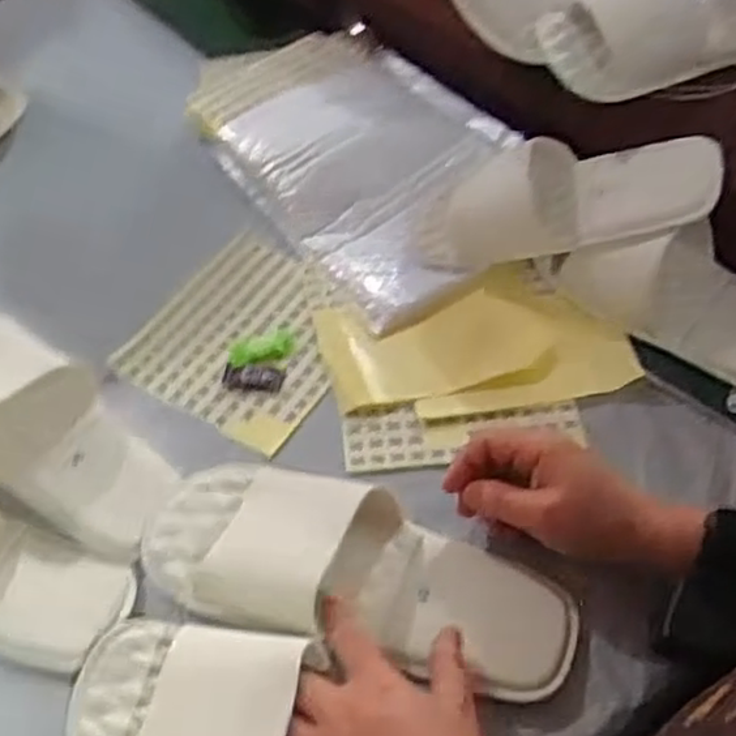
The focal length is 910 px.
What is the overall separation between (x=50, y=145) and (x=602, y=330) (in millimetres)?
527

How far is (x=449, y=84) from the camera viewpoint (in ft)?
2.79

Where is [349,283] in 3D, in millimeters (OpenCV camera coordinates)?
(-15, -68, 738)

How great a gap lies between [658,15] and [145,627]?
593 millimetres

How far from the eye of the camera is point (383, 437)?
64.2 cm

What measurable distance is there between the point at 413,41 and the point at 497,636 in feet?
1.90

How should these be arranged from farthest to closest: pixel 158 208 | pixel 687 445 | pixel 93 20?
1. pixel 93 20
2. pixel 158 208
3. pixel 687 445

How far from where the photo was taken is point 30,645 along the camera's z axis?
1.801ft

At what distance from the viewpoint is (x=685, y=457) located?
628 millimetres

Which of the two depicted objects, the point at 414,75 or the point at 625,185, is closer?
the point at 625,185

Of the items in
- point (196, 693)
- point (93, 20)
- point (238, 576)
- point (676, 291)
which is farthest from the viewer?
point (93, 20)

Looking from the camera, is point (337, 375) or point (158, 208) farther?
point (158, 208)

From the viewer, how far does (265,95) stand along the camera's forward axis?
0.86m

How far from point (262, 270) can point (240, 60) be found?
0.27 meters

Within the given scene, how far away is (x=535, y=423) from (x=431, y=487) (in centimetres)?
9.3

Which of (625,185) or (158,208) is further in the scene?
(158,208)

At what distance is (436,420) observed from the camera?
65.2cm

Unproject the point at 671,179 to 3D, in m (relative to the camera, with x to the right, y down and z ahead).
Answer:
(0.222, -0.138, 0.671)

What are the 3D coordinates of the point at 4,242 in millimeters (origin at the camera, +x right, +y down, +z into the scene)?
(-340, -118, 848)

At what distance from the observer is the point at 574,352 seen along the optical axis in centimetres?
68.6

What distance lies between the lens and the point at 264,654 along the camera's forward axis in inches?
19.80

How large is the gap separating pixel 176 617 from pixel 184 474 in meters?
0.10

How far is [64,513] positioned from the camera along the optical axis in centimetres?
58.7
